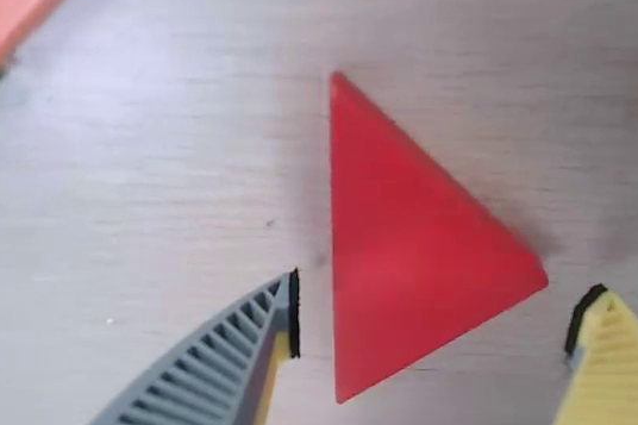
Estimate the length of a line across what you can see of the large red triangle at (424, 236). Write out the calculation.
Real span ≈ 4.0 cm
Opposite edges: (331, 238), (519, 235)
Span in the image = √((519 - 331)² + (238 - 235)²) = 188 px
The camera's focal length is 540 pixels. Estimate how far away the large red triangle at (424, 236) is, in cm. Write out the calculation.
Distance = focal length · real span / span in the image = 540 · 4.0 / 188 = 11.5 cm
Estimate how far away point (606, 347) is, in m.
0.100
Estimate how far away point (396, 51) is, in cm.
9.6
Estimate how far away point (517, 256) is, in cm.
11.1
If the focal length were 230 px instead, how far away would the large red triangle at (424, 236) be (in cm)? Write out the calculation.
Distance = focal length · real span / span in the image = 230 · 4.0 / 188 = 4.9 cm
